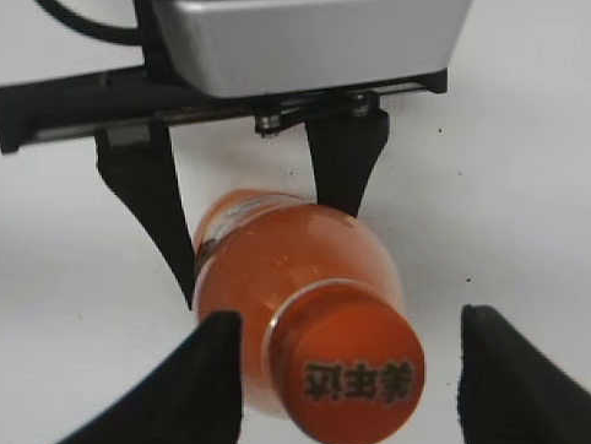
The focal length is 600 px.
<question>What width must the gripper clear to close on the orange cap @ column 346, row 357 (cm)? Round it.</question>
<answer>3 cm.</answer>
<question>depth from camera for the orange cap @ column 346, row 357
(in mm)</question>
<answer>115 mm.</answer>
